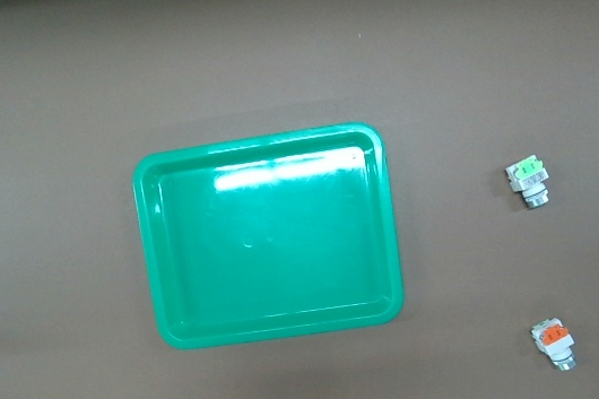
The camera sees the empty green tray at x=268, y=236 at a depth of 0.597 m.
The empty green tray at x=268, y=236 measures 0.330 m across.
